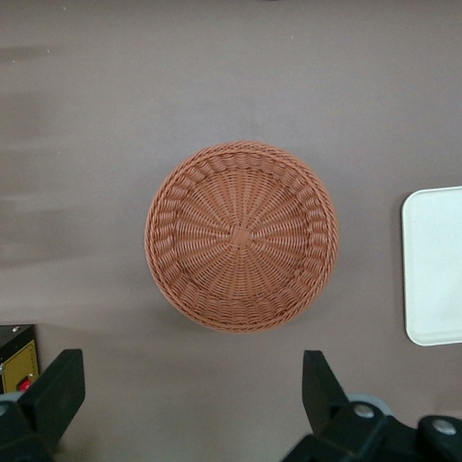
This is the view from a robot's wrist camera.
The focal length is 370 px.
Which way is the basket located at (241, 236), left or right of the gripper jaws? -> right
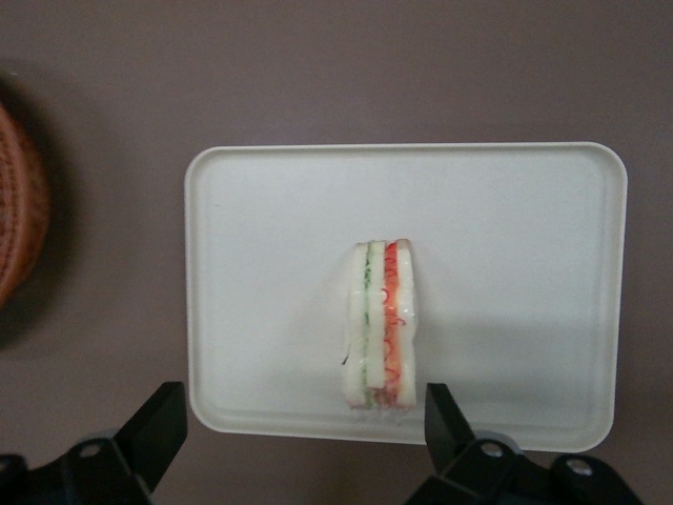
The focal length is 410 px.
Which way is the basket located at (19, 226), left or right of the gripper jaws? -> left
